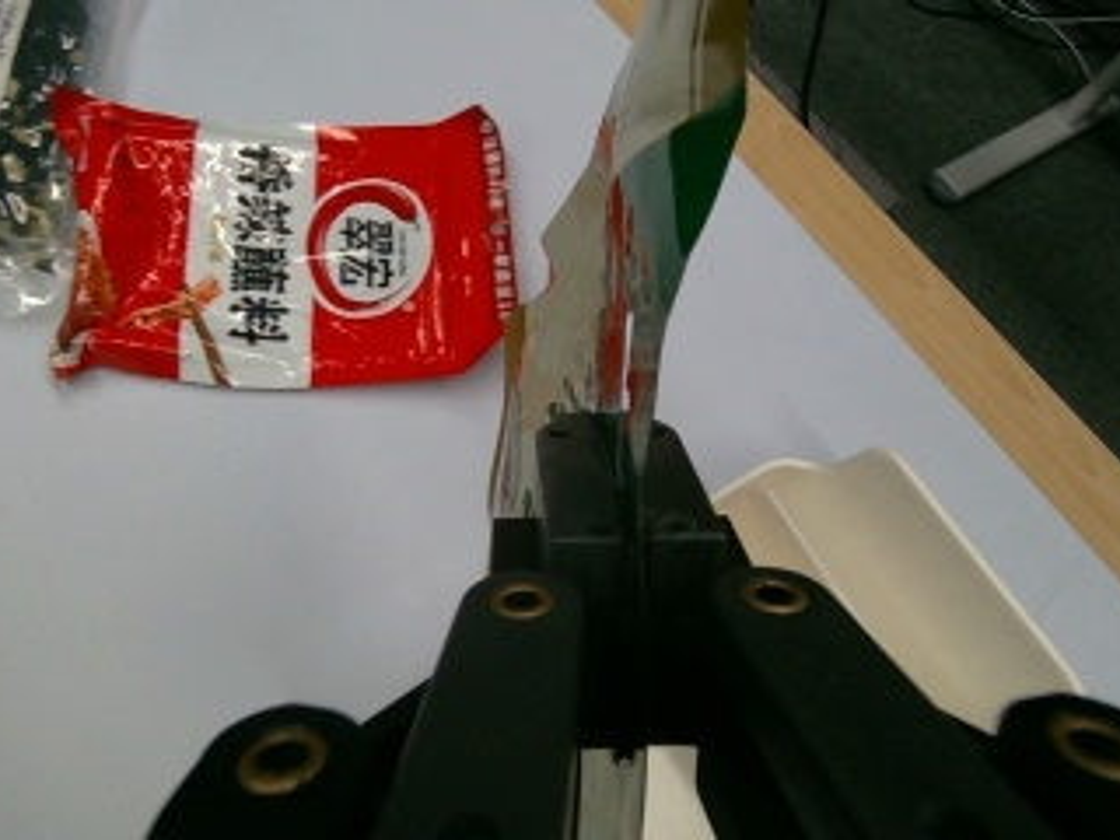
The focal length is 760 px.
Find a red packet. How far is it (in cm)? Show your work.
Location: (295, 257)
Opposite edges: (78, 234), (512, 256)
Size in the image = √((512 − 78)² + (256 − 234)²) = 435 px
True size ≈ 19.7 cm
Depth = focal length × true size / size in the image = 760 × 19.7 / 435 = 34.4 cm
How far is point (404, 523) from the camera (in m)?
0.34
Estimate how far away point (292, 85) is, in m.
0.42
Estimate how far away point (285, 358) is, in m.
0.36
